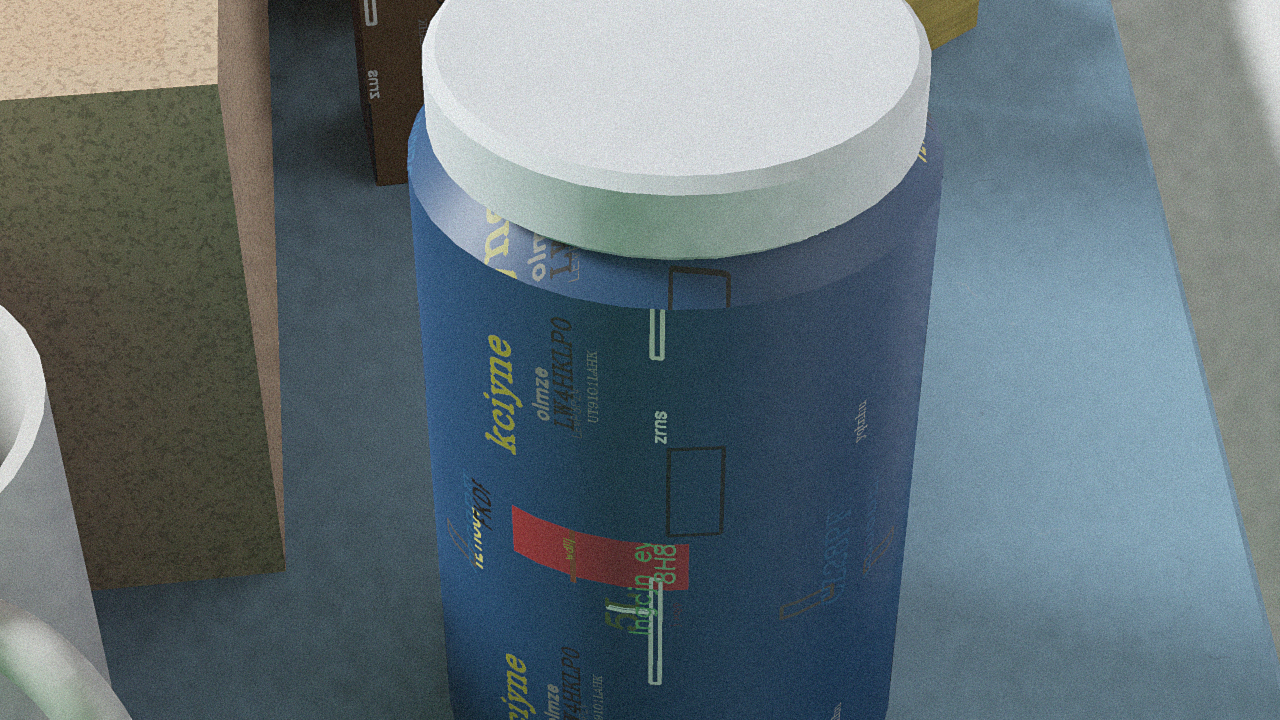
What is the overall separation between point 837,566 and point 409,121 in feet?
0.76

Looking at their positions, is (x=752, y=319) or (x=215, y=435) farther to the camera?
(x=215, y=435)

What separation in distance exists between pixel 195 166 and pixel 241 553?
3.81 inches

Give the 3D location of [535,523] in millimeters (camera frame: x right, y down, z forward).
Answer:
(-17, 26, 367)

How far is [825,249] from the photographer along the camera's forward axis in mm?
336

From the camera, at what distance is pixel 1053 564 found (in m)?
0.47

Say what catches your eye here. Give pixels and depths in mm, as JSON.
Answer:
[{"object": "jar", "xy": [673, 350], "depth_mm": 335}]

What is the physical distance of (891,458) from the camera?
37.5cm

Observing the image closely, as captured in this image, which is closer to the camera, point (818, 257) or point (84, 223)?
point (818, 257)

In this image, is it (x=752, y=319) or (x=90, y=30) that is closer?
(x=752, y=319)

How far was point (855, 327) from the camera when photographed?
1.131 feet

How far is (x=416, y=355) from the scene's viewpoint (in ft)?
1.73

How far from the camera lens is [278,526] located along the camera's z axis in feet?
1.52

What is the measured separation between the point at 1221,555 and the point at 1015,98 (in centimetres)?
17.6

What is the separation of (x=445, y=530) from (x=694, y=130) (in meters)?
0.10

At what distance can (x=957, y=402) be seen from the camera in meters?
0.52

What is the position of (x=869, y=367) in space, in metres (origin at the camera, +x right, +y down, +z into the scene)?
(0.036, 0.001, 0.354)

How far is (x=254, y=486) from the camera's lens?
0.46 metres
